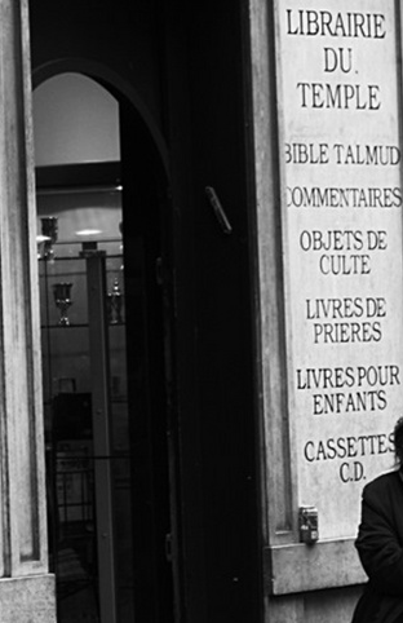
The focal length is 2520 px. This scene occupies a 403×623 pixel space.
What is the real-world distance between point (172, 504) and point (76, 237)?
3.54ft

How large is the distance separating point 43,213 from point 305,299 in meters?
1.06

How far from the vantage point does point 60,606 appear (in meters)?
9.46

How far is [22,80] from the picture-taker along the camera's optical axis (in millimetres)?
8273

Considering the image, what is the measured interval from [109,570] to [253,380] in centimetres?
93

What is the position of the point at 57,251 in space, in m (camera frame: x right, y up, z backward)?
(-0.55, 0.23, -9.54)

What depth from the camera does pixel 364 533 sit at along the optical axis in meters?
8.67

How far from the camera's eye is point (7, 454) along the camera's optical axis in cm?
820

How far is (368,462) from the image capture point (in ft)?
31.3

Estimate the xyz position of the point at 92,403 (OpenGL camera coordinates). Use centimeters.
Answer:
(-41, -35, -950)

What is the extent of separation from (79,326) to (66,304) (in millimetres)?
104

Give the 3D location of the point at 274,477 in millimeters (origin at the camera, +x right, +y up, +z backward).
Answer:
(264, -600, -9141)

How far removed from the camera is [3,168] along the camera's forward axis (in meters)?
8.23

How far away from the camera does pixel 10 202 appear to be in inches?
325

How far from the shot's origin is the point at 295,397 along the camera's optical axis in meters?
9.24

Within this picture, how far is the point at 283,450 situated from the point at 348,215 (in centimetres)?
94

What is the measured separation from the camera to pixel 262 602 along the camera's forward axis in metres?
9.10

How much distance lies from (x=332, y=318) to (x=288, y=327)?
0.82 feet
